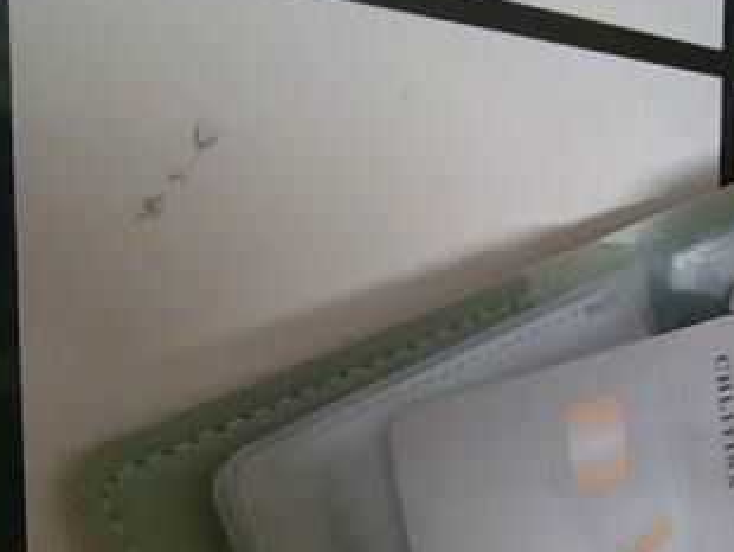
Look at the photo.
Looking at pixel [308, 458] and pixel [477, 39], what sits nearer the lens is pixel [308, 458].
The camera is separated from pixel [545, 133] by 122 mm.
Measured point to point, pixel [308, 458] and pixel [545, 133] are 54 mm apart.
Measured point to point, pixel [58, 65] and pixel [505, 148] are 53 mm apart.
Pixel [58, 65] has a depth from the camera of 94 mm.
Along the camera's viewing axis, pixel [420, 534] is 98 mm out.
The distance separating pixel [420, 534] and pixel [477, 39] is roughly 60 mm.
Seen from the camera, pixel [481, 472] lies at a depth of 101 mm.
